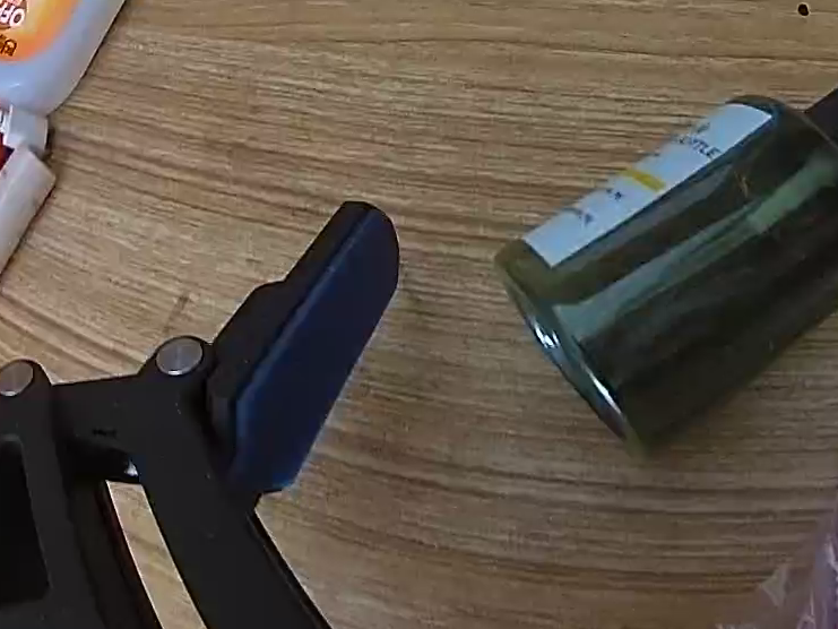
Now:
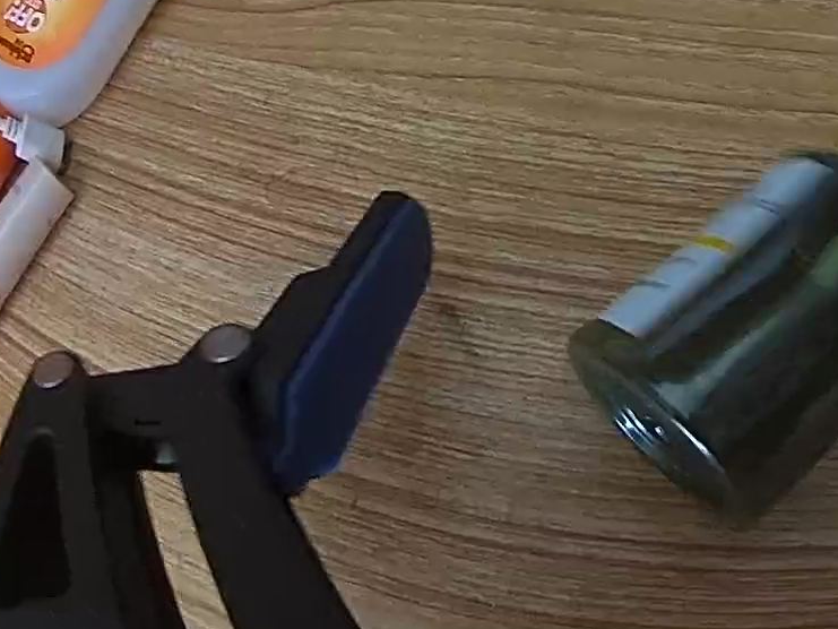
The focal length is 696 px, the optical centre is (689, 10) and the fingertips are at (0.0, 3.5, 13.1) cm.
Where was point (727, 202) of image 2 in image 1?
[659, 146]
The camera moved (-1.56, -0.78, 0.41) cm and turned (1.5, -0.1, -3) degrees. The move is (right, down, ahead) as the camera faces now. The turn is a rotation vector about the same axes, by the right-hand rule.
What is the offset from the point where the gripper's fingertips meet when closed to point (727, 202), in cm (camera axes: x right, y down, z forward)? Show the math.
Same point in image 1: (659, 146)
Lens distortion: small
Without the rotation = (659, 146) rotated by (-1.5, 0.1, 3) degrees = (652, 163)
Disparity in x = 652 - 727 = -75 px
Pixels from centre = 652 - 689 = -37 px
Depth = (focal length * move right - pixels from centre * move ahead) / disparity = (696 * (-1.56) - (-37) * 0.41) / (-75) = (-1085.76 - (-15.17)) / (-75) = -1070.59 / (-75) = 14.3 cm
Right of the camera ≈ 0.8 cm
Down from the camera ≈ 4.1 cm
Offset = (right, down, depth) - fingertips = (0.8, 4.1, 14.3) - (0.0, 3.5, 13.1) = (0.8, 0.6, 1.2) cm
Between the fingers? maybe
